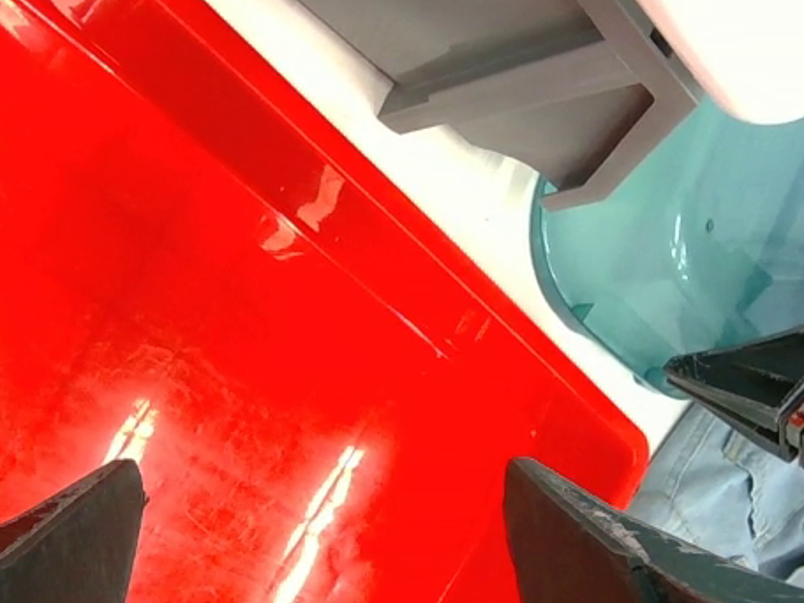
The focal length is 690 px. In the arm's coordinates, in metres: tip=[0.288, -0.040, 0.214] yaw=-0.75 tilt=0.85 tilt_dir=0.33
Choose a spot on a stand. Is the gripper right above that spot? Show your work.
Stand: pixel (513, 66)
Spot straight below the gripper: (120, 366)
Offset right in the image ≈ 0.139 m
Offset up in the image ≈ 0.125 m
Image right, in the arm's axes = (cos(yaw), sin(yaw)) = (cos(-0.75), sin(-0.75)) = (0.732, -0.682)
Image up, in the arm's axes = (-sin(yaw), cos(yaw)) = (0.682, 0.732)
Move = offset right · image right + offset up · image up = 0.139 · (0.732, -0.682) + 0.125 · (0.682, 0.732) = (0.187, -0.003) m
Target = tip + move = (0.288, -0.040) + (0.187, -0.003) = (0.475, -0.043) m
Distance to move = √(0.187² + (-0.003)²) = 0.187 m
Lined up (within 0.02 m)? 0.187 ≥ 0.02, so no
